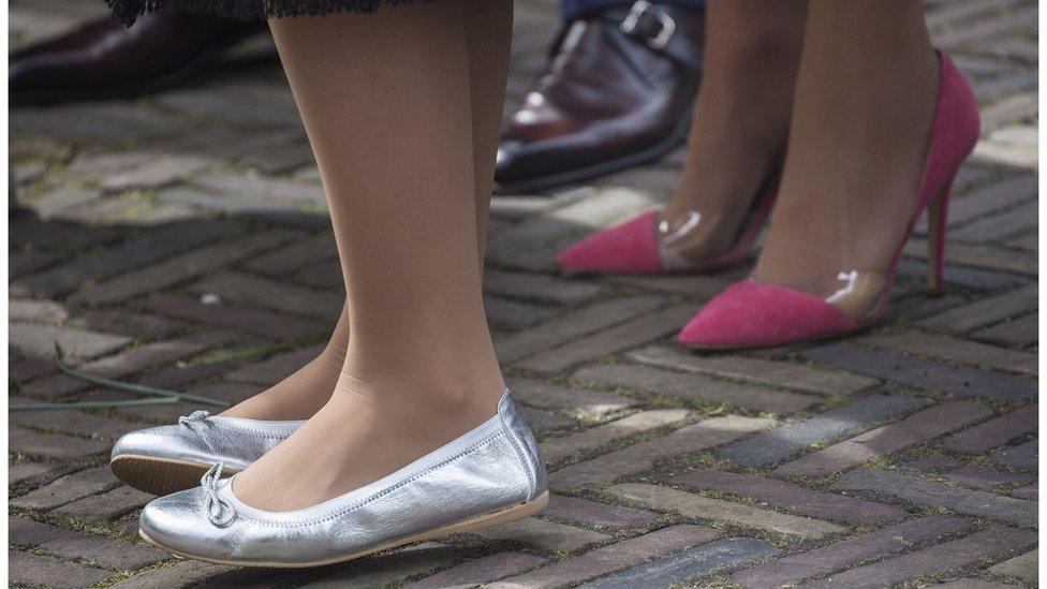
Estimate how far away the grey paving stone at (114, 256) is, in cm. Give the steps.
Opposite edges: (16, 294), (235, 219)
Actual size ~ 18.8 cm
Size in pixels = sqrt((235 - 16)**2 + (294 - 219)**2) = 231 px
Focal length ~ 4210 px
Depth = focal length * actual size / size in pixels = 4210 * 18.8 / 231 = 342.6 cm
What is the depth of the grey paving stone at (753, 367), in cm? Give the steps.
Opposite edges: (634, 352), (866, 388)
Actual size ~ 16.8 cm
Size in pixels = sqrt((866 - 634)**2 + (388 - 352)**2) = 235 px
Depth = focal length * actual size / size in pixels = 4210 * 16.8 / 235 = 301.0 cm
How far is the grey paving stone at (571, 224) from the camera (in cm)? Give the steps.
Opposite edges: (498, 264), (647, 194)
Actual size ~ 13.6 cm
Size in pixels = sqrt((647 - 498)**2 + (264 - 194)**2) = 165 px
Depth = focal length * actual size / size in pixels = 4210 * 13.6 / 165 = 347.0 cm
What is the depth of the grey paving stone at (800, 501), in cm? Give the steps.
Opposite edges: (687, 474), (894, 520)
Actual size ~ 13.9 cm
Size in pixels = sqrt((894 - 687)**2 + (520 - 474)**2) = 212 px
Depth = focal length * actual size / size in pixels = 4210 * 13.9 / 212 = 276.0 cm
